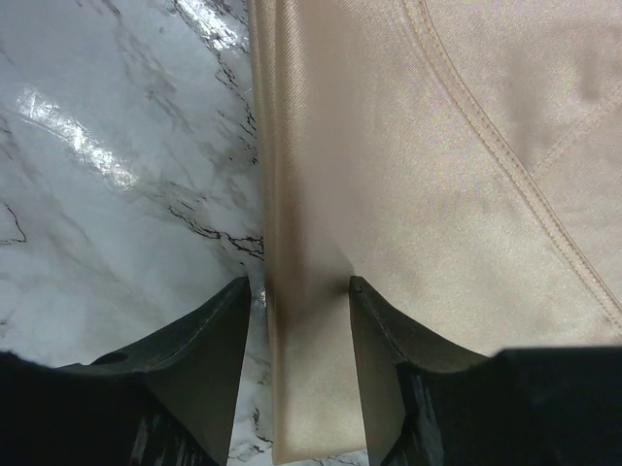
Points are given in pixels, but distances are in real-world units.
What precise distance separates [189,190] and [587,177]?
0.540ft

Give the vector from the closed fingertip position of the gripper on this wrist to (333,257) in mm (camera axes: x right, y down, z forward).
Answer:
(14, -10, 6)

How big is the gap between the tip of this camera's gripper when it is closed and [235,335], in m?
0.04

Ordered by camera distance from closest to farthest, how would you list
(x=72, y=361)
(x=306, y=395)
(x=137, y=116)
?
(x=137, y=116) → (x=72, y=361) → (x=306, y=395)

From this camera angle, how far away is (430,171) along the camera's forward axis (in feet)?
0.49

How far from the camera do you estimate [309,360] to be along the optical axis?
17.0cm

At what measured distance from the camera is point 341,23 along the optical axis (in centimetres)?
12.3

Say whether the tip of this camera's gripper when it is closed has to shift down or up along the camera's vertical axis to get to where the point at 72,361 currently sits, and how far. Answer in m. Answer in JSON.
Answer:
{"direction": "down", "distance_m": 0.032}

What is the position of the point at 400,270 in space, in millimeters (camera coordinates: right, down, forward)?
(37, 15, 163)

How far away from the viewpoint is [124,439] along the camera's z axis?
5.8 centimetres

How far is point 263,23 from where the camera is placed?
121 mm

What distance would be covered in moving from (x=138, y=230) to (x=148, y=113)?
42 mm

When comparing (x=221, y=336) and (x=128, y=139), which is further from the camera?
(x=128, y=139)

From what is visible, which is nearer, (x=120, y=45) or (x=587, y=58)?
(x=120, y=45)

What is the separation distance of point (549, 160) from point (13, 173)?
199 millimetres

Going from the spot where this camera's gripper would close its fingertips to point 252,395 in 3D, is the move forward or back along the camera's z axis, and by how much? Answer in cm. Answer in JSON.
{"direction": "forward", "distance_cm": 2.5}

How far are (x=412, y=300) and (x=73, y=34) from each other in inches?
6.20

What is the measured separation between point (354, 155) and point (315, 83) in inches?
1.15

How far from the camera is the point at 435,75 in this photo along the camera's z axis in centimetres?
13.4

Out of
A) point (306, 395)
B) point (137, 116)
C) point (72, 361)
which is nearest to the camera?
point (137, 116)

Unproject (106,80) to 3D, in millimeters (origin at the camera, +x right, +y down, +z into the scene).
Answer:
(-66, -49, 120)

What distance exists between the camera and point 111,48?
0.383 ft

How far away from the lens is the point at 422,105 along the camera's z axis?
0.14 meters

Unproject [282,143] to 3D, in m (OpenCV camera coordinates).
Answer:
(-0.011, -0.032, 0.134)

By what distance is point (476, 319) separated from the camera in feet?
0.59

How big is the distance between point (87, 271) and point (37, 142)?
1.87 inches

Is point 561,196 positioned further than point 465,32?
Yes
